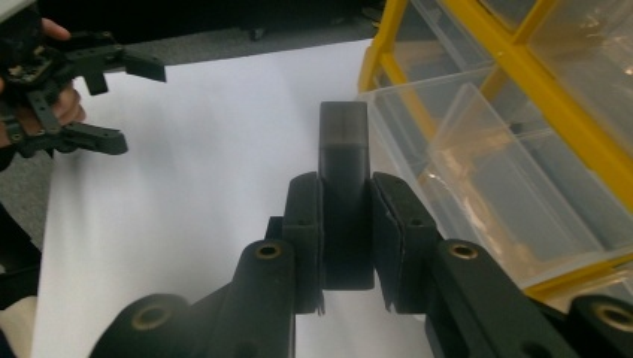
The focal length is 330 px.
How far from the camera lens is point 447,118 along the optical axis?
22.2 centimetres

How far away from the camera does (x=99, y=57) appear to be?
30.0 cm

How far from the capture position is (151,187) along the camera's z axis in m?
0.359

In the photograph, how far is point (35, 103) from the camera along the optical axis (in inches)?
9.94

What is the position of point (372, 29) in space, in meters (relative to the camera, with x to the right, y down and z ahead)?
(0.288, -0.763, 1.649)

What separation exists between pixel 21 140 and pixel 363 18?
172.8 cm

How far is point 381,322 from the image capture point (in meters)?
0.301

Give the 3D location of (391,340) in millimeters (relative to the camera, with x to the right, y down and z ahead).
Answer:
(69, 148, 294)

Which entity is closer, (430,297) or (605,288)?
(430,297)

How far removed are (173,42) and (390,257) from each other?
1.688 metres

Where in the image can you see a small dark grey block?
[344,160]

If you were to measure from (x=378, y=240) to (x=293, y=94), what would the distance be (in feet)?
1.266

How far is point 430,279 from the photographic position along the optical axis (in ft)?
0.237

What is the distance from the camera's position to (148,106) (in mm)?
419

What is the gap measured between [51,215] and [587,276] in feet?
1.467

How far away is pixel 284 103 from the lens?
1.442ft

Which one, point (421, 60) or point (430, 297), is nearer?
point (430, 297)
